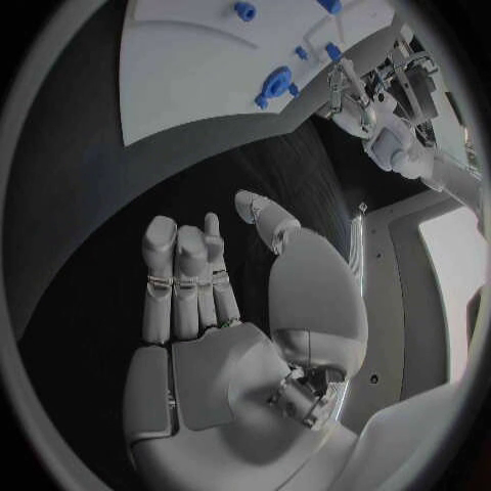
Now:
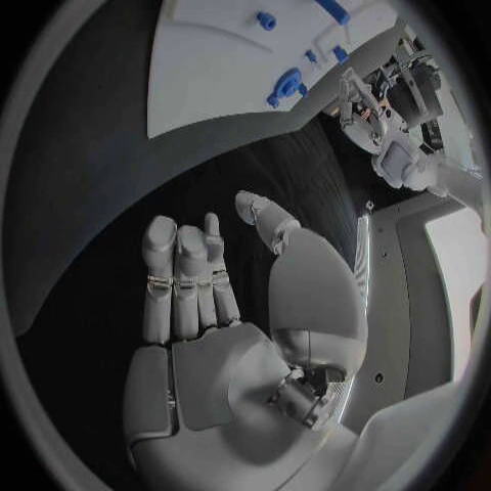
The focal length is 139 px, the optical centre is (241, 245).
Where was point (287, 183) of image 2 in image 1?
[280, 186]
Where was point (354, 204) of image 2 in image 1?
[347, 205]
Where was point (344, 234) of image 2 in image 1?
[337, 236]
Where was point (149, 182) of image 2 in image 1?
[133, 189]
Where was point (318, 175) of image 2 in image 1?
[311, 177]
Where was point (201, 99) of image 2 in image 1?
[181, 101]
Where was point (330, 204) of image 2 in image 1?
[324, 205]
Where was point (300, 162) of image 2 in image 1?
[293, 164]
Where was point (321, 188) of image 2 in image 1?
[314, 190]
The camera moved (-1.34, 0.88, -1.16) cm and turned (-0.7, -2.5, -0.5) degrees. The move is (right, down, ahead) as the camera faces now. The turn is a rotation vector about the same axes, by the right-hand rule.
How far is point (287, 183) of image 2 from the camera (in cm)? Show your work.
Match in image 1: (280, 186)
Lens distortion: too large to triangulate
Estimated depth ≈ 106.2 cm
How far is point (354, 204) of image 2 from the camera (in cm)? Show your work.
Match in image 1: (347, 205)
Lens distortion: too large to triangulate
Estimated depth ≈ 234.1 cm
